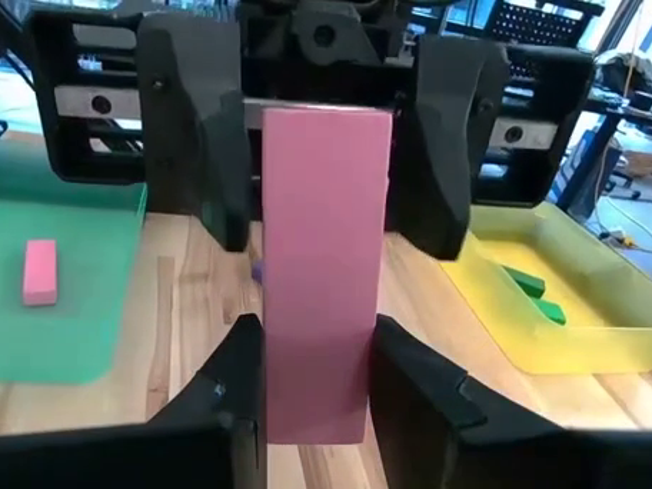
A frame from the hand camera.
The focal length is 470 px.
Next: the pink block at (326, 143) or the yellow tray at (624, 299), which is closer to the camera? the pink block
